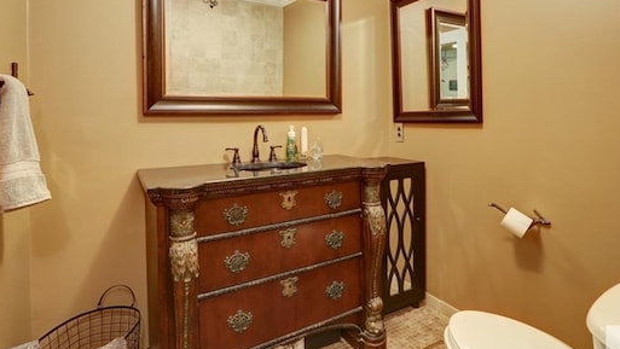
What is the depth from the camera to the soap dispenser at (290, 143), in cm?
227.3
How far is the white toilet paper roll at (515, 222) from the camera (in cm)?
181.3
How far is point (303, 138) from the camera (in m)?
2.348
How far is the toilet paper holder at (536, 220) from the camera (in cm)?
180.6
